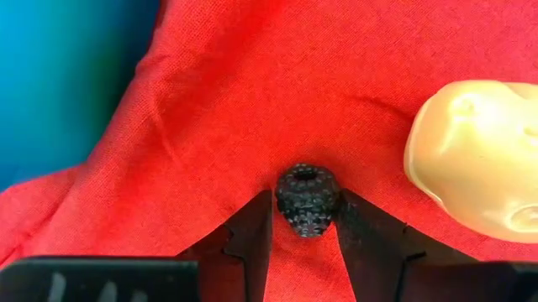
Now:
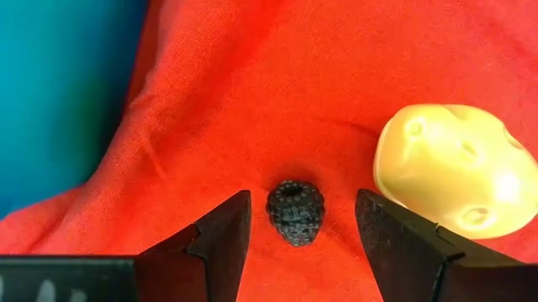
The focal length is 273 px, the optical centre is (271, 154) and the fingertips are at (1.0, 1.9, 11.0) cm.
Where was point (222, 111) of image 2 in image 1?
[239, 80]
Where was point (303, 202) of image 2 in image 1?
[318, 188]
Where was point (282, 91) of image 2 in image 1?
[305, 60]
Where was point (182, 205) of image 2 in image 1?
[190, 186]
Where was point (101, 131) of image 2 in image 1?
[113, 97]
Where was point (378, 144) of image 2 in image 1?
[413, 126]
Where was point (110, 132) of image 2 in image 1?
[118, 97]
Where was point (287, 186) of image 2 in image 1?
[300, 170]
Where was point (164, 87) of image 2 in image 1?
[176, 47]
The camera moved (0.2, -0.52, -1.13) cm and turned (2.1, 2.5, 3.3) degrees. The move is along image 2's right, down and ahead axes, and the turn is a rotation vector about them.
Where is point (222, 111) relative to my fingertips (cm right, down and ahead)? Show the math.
Match in image 1: (239, 80)
Lens distortion: small, but the parallax is too slight for a reliable depth
Depth by eye ≈ 12.1 cm
Right of the camera = (x - centre x) * depth / focal length = (222 - 271) * 12.1 / 273 = -2.2 cm
Down from the camera = (y - centre y) * depth / focal length = (111 - 154) * 12.1 / 273 = -1.9 cm
Offset = (right, down, depth) - fingertips = (-2.2, -1.9, 12.1) - (1.0, 1.9, 11.0) = (-3.2, -3.8, 1.1) cm
Between the fingers? no
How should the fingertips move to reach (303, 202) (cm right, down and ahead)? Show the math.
Match in image 1: (318, 188)
Lens distortion: small
Corrected for the turn = (318, 188) rotated by (-2.1, -2.5, -3.3) degrees = (308, 196)
Shift in y = 196 - 202 = -6 px, too small to triangulate
Depth by eye ≈ 11.2 cm
Right of the camera = (x - centre x) * depth / focal length = (303 - 271) * 11.2 / 273 = 1.3 cm
Down from the camera = (y - centre y) * depth / focal length = (202 - 154) * 11.2 / 273 = 2.0 cm
Offset = (right, down, depth) - fingertips = (1.3, 2.0, 11.2) - (1.0, 1.9, 11.0) = (0.3, 0.1, 0.2) cm
Between the fingers? yes
